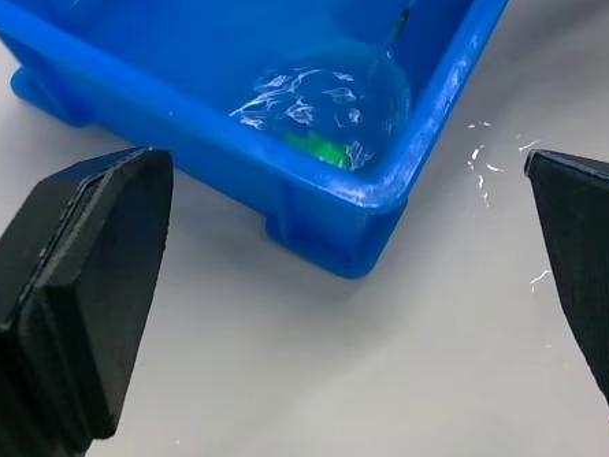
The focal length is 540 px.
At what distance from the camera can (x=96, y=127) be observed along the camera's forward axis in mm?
244

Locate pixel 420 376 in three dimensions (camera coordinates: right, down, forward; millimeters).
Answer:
(44, 56, 206)

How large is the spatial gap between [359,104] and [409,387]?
119mm

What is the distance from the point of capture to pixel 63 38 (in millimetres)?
175

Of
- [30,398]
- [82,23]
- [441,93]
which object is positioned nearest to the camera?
[30,398]

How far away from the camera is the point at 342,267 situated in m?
0.217

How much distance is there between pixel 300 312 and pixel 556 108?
0.506 feet

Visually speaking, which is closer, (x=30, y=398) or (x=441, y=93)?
(x=30, y=398)

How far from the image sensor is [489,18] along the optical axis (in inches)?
7.12

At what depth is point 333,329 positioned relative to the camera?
214 mm

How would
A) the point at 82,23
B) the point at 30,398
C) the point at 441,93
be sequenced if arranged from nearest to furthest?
the point at 30,398 < the point at 441,93 < the point at 82,23

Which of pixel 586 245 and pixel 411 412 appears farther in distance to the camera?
pixel 411 412

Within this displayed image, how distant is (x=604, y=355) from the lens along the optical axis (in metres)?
0.076

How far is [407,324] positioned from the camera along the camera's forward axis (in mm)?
213

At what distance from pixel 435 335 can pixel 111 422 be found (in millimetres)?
161

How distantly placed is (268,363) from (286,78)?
0.123 meters

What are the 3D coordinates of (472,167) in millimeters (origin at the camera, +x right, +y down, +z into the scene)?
(74, -27, 235)

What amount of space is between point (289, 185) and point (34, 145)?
0.453 ft

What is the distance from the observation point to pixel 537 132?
243 millimetres

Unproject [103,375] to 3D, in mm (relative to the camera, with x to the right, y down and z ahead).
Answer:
(-24, 18, 67)

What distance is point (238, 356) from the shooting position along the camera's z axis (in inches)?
8.30

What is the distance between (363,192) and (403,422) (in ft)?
0.311
